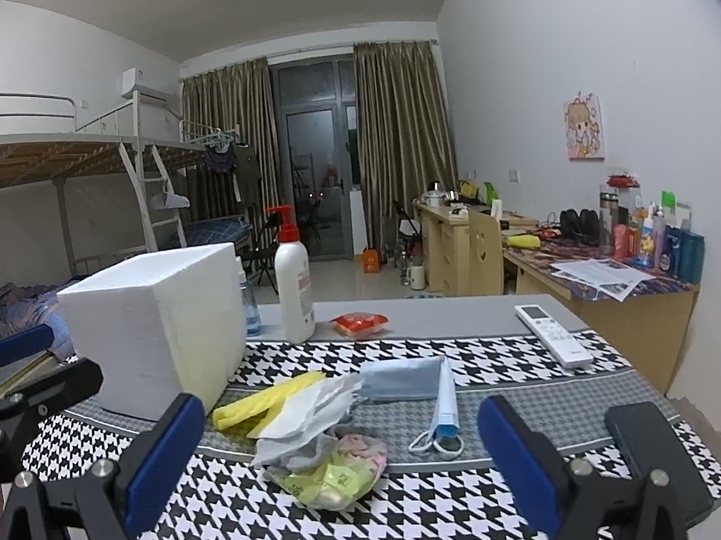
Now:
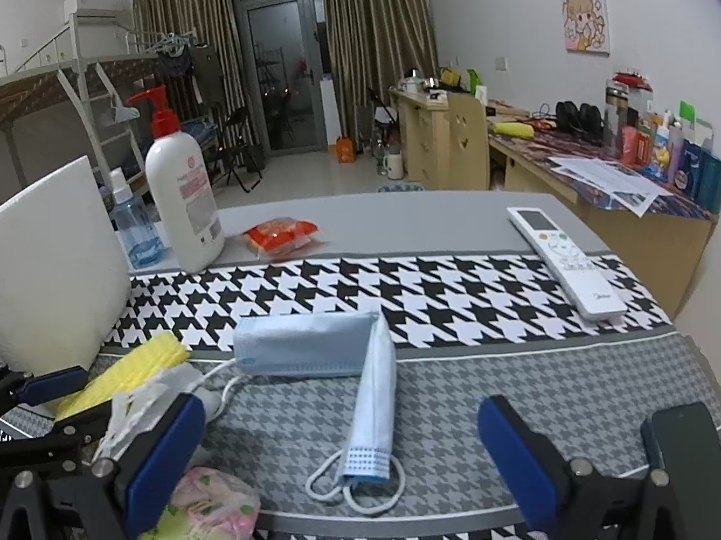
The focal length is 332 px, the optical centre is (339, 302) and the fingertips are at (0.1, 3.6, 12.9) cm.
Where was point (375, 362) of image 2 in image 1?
[446, 380]
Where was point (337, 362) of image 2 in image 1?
[420, 389]
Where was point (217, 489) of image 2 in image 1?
[363, 443]
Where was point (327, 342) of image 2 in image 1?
[417, 374]
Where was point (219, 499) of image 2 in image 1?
[366, 447]
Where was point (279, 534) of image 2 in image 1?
[396, 474]
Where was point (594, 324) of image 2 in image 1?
[571, 370]
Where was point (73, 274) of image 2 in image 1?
[222, 326]
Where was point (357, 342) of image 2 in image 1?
[432, 375]
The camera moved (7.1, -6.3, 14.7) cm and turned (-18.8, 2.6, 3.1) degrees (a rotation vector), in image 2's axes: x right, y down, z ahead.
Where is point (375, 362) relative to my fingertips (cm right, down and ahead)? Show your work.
Match in image 1: (446, 380)
Lens distortion: too large to triangulate
Depth by eye ≈ 15.7 cm
Right of the camera = (x - centre x) × depth / focal length = (375 - 339) × 15.7 / 332 = 1.7 cm
Down from the camera = (y - centre y) × depth / focal length = (362 - 302) × 15.7 / 332 = 2.8 cm
Offset = (right, down, depth) - fingertips = (1.7, 2.8, 15.7) - (0.1, 3.6, 12.9) = (1.6, -0.8, 2.8) cm
Between the fingers? no
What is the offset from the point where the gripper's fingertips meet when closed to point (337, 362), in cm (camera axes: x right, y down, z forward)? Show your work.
Match in image 1: (420, 389)
Lens distortion: small
With the camera's turn undone = (420, 389) rotated by (18.8, -2.6, -3.1) degrees = (404, 274)
Disparity in y = 274 - 362 = -88 px
Pixels from centre = 274 - 302 = -28 px
Depth = (focal length × move down - pixels from centre × move ahead) / disparity = (332 × (-6.3) - (-28) × 14.7) / (-88) = (-2091.6 - (-411.6)) / (-88) = -1680 / (-88) = 19.1 cm
Right of the camera = (x - centre x) × depth / focal length = (337 - 339) × 19.1 / 332 = -0.1 cm
Down from the camera = (y - centre y) × depth / focal length = (362 - 302) × 19.1 / 332 = 3.5 cm
Offset = (right, down, depth) - fingertips = (-0.1, 3.5, 19.1) - (0.1, 3.6, 12.9) = (-0.2, -0.1, 6.2) cm
Between the fingers? no
